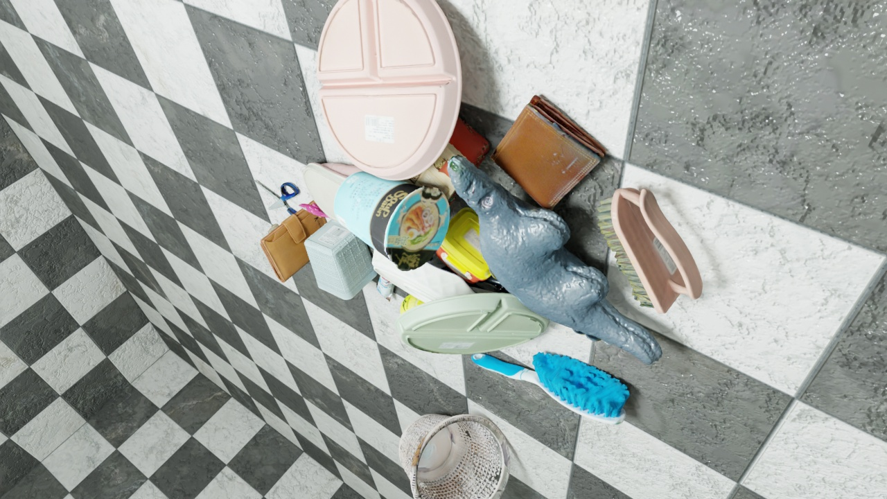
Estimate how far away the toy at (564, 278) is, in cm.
78.6
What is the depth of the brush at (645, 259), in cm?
68.2
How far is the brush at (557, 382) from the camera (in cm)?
103.3
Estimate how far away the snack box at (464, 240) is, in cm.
89.1
